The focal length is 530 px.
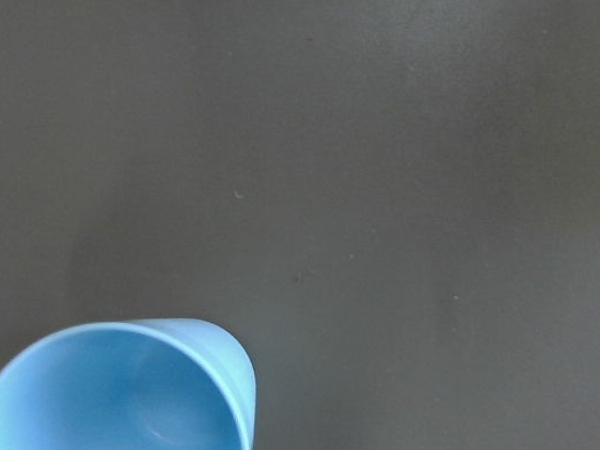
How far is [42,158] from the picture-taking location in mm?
235

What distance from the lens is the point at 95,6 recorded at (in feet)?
0.776

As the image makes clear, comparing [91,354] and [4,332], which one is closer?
[91,354]

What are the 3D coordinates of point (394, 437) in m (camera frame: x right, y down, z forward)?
(0.040, 0.090, 0.220)

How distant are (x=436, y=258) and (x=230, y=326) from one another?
0.304 ft

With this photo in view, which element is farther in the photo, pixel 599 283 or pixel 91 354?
pixel 599 283

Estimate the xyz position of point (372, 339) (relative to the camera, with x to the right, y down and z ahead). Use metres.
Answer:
(0.031, 0.049, 0.222)

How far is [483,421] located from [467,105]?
13.4 centimetres

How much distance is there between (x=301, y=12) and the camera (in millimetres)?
231

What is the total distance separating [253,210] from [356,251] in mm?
48

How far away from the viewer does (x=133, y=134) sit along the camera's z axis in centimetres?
23.3

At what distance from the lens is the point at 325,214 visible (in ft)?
0.743

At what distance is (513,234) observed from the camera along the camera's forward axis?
0.221 metres

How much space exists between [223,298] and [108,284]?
5.0 cm

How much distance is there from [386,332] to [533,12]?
151mm

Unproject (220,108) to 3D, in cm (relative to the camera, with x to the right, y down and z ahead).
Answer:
(-3.4, -5.0, 23.1)

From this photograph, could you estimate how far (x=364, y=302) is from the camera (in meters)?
0.223

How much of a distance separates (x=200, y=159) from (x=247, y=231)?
3.7 cm

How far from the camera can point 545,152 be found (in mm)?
222

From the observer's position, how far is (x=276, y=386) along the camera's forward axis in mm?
224
